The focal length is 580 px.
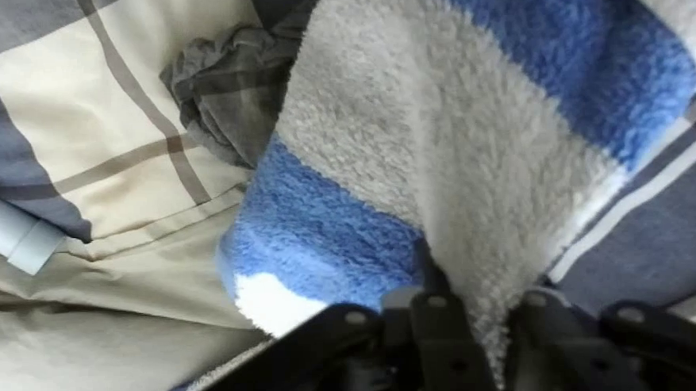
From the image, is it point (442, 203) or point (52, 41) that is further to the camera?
point (52, 41)

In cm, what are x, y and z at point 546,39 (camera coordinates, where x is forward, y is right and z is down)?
(14.9, 5.1, -4.0)

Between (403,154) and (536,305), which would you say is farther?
(403,154)

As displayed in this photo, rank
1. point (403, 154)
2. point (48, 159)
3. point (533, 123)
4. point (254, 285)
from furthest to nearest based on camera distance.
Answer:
point (48, 159) → point (254, 285) → point (403, 154) → point (533, 123)

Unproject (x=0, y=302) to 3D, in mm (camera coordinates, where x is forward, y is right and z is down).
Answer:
(370, -220, 68)

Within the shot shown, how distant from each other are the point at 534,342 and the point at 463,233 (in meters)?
0.05

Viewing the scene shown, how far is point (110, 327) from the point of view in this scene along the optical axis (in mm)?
375

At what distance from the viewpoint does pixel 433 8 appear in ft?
0.54

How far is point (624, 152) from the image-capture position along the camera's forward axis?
0.467ft

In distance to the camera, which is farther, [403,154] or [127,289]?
[127,289]

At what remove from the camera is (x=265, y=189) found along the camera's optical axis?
0.706 feet

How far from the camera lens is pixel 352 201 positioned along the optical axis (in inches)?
7.71

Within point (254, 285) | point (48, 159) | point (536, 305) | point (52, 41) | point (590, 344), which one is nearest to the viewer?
point (590, 344)

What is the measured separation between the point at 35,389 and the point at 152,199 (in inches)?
5.88

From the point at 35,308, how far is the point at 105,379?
0.06 metres

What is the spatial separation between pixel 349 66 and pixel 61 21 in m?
0.18

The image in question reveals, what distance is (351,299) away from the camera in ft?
0.66

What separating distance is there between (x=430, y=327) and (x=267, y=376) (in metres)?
0.04

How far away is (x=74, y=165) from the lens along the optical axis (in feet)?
1.11

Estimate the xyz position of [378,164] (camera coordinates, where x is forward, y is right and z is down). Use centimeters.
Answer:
(18.8, 1.0, -1.0)

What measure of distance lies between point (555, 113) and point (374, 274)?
8.0 cm

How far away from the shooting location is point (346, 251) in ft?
0.65

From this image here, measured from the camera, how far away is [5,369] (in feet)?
1.19
